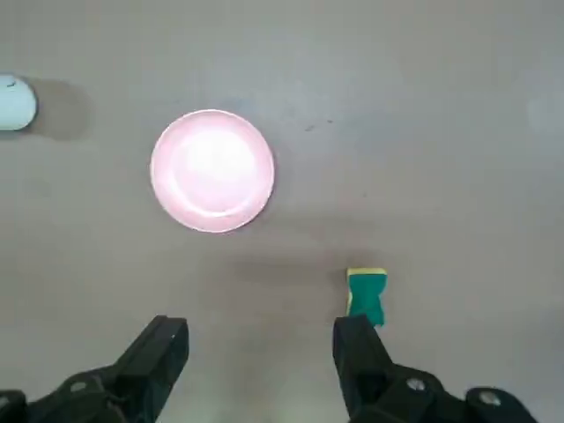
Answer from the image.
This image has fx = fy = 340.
The pink plate measures 19.9 centimeters across.
